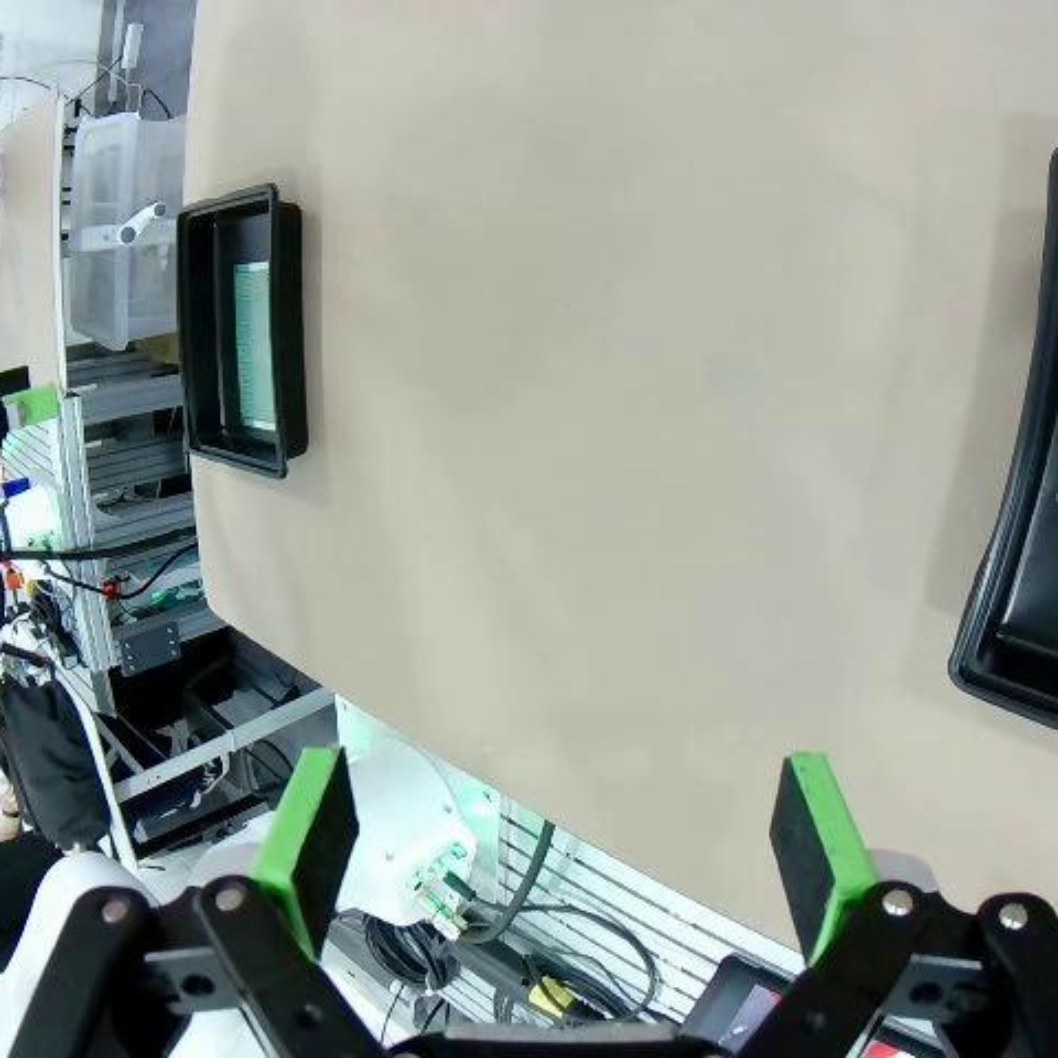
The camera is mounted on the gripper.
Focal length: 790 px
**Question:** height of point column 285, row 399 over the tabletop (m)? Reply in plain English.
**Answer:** Measured up from the tabletop, point column 285, row 399 is at 0.022 m.

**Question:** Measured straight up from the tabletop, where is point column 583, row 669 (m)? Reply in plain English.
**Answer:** Measured up from the tabletop, point column 583, row 669 is at 0.000 m.

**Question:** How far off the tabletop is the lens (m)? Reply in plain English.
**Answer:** The lens's height over the tabletop is 0.295 m.

